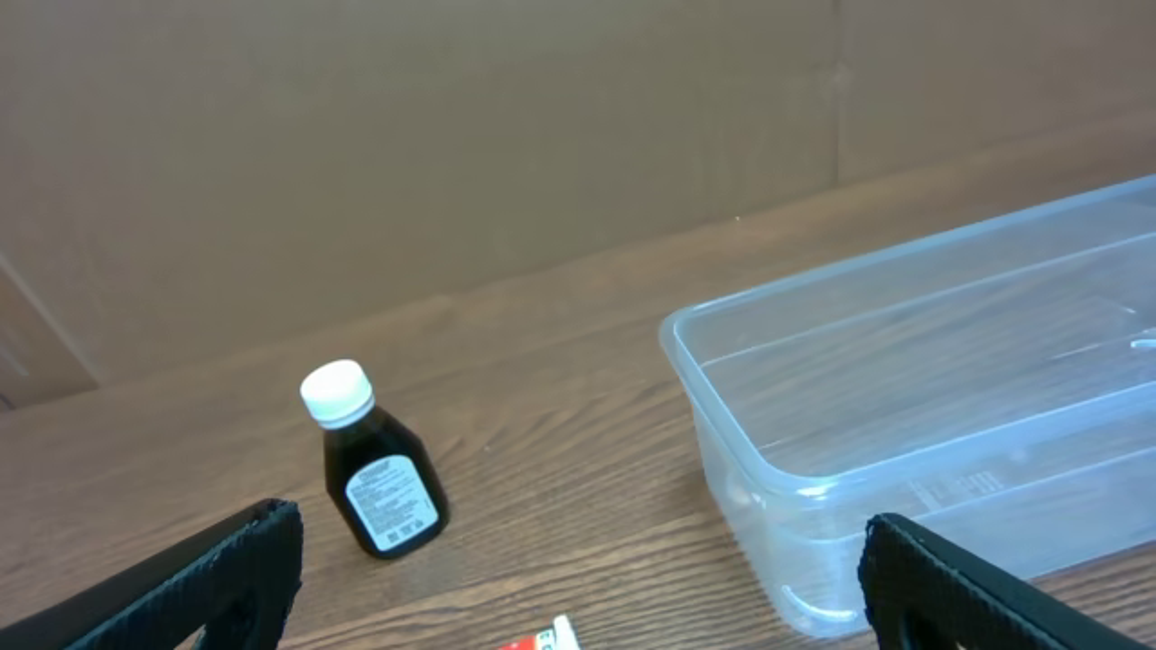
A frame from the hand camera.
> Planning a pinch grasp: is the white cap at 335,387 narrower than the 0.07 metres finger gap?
yes
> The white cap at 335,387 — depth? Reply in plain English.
That's 0.276 metres.
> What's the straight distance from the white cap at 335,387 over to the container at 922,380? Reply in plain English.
Approximately 0.328 metres.
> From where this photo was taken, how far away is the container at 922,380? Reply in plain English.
The depth is 0.349 metres.
